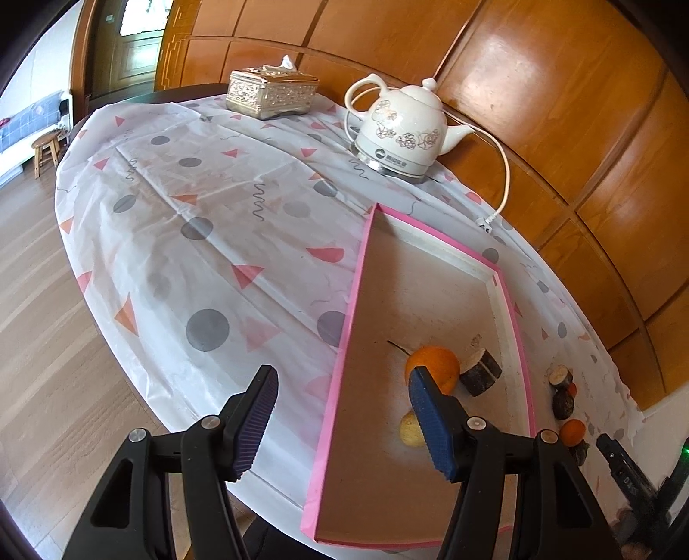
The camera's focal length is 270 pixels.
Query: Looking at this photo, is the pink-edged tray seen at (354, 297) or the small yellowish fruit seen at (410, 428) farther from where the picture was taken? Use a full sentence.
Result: Of the pink-edged tray seen at (354, 297) and the small yellowish fruit seen at (410, 428), the one farther from the camera is the pink-edged tray.
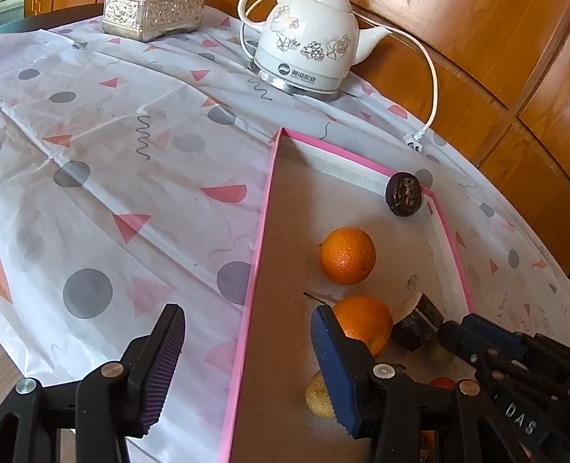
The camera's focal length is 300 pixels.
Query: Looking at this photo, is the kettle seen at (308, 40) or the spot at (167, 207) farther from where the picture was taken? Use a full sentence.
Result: Of the kettle seen at (308, 40) and the spot at (167, 207), the one farther from the camera is the kettle seen at (308, 40).
